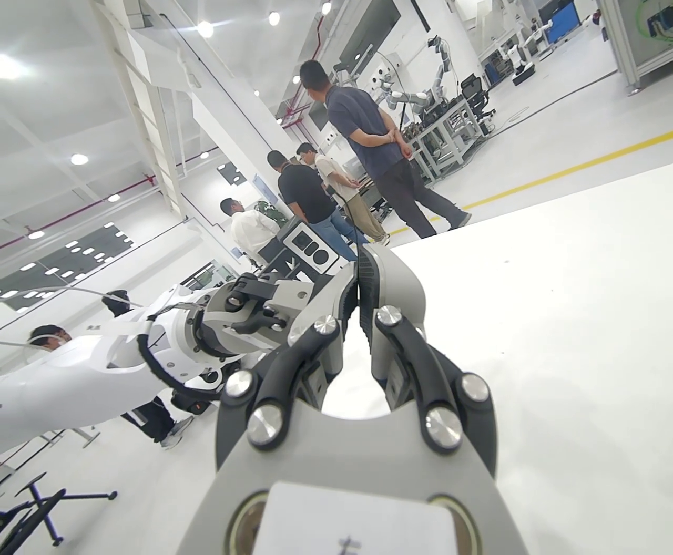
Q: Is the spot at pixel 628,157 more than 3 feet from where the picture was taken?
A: yep
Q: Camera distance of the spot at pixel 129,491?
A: 6.8 feet from the camera.
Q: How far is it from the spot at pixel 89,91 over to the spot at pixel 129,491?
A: Around 19.0 feet, point to point.
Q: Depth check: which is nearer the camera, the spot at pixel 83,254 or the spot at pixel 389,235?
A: The spot at pixel 389,235 is closer.
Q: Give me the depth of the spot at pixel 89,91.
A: Maybe 12.8 feet.
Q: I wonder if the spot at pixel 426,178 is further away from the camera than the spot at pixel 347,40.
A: nope
